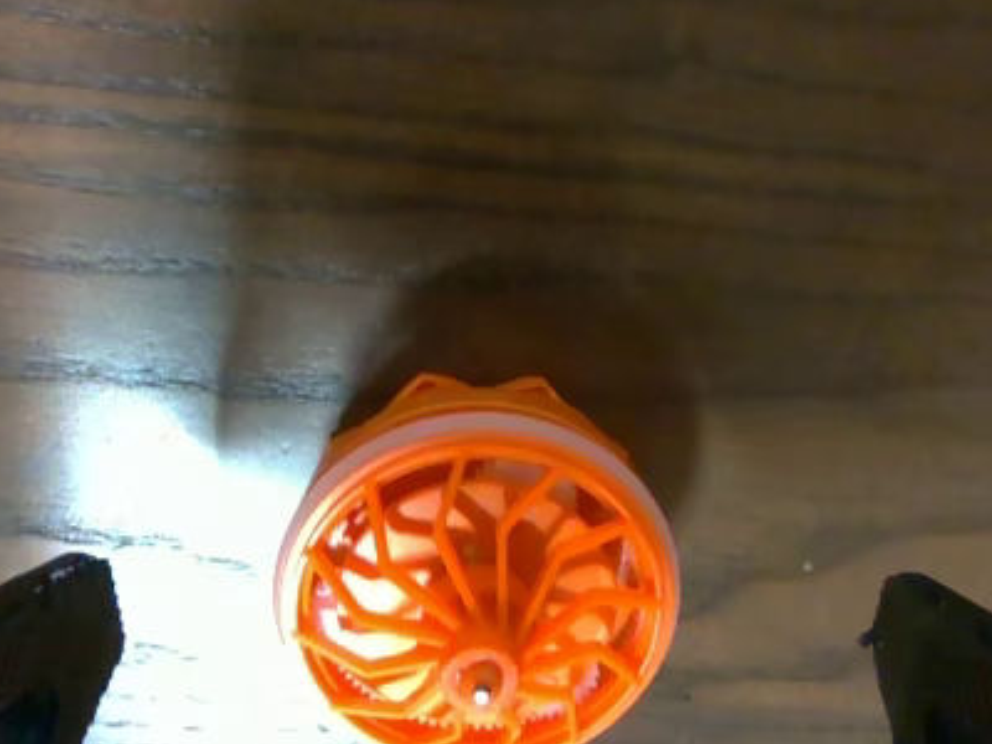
The axial distance from the jaws to the orange disc is 0.6 cm.
Aiming the tool tip at the orange disc without moving forward requires 0.1 cm to the left and 0.3 cm up.
